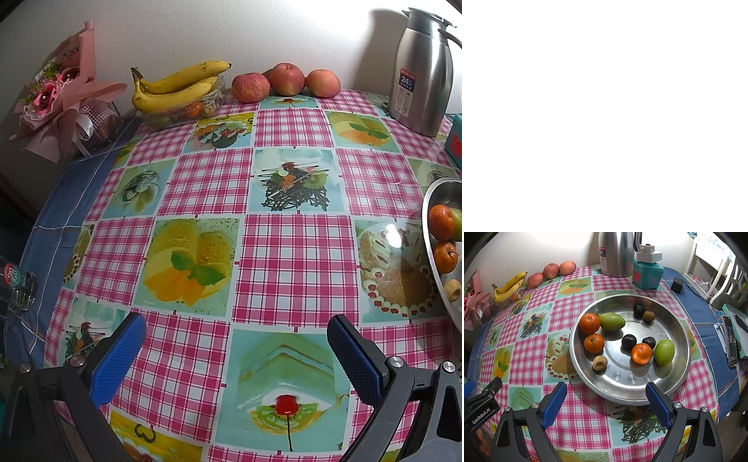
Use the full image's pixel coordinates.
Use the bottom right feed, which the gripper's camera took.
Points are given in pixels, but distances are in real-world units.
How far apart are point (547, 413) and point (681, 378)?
0.19 metres

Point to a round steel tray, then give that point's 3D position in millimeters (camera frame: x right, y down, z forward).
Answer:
[682, 366], at (140, 24, 161)

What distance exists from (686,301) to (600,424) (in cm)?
42.5

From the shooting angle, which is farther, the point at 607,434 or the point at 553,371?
the point at 553,371

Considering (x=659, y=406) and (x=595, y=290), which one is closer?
(x=659, y=406)

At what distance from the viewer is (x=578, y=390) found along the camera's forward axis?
182mm

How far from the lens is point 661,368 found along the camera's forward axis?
0.18 metres

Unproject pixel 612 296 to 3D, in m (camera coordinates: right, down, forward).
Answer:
(0.017, -0.131, 0.224)

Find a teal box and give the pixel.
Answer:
(647, 275)

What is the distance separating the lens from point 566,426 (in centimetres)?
15.0

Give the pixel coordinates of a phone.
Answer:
(730, 341)

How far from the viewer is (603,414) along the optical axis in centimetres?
15.9

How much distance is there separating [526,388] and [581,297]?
10.70 inches

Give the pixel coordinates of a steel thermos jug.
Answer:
[616, 253]

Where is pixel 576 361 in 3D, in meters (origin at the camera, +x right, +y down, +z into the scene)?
(-0.046, 0.013, 0.168)

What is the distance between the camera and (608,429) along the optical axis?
0.14 metres

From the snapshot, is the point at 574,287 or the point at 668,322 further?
the point at 574,287

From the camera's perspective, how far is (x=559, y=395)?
0.294 ft

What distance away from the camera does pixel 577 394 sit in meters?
0.18

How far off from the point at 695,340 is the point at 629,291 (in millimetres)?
226

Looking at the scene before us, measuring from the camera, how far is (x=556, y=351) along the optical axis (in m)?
0.21
